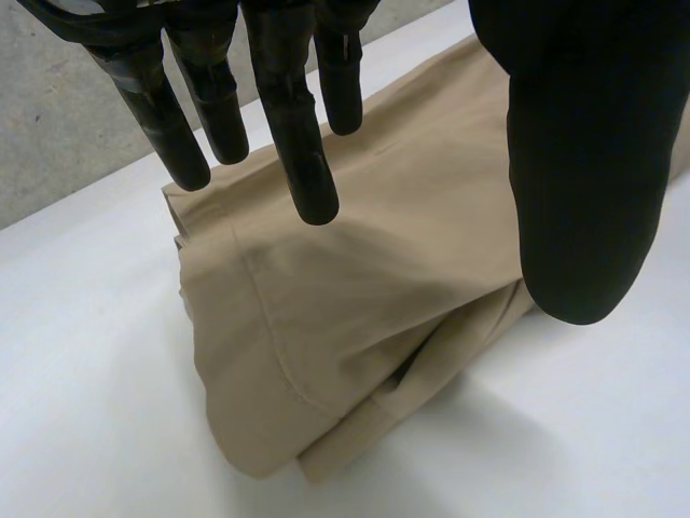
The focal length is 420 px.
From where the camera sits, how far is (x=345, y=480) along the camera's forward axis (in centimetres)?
14.9

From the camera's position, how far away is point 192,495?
0.162 meters

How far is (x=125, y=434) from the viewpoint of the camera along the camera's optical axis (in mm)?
197

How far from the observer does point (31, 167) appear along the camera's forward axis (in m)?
0.553

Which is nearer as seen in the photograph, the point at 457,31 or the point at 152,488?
the point at 152,488

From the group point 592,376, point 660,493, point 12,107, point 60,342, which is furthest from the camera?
point 12,107

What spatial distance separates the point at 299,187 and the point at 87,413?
17.7cm

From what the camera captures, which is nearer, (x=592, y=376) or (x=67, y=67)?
(x=592, y=376)

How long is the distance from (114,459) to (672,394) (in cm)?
22.1

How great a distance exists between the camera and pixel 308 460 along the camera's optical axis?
15.7 cm

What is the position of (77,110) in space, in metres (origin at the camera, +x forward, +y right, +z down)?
(0.559, -0.358, -0.203)

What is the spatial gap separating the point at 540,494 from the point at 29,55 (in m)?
0.674

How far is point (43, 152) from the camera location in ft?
1.817

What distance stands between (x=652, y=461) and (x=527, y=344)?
5.6 centimetres

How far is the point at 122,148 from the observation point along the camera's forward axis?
60.5 cm

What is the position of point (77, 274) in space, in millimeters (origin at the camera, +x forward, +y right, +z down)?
(359, -230, 10)

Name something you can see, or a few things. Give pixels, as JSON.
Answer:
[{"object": "layered hems", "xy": [323, 324]}]

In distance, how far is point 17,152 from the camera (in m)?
0.539
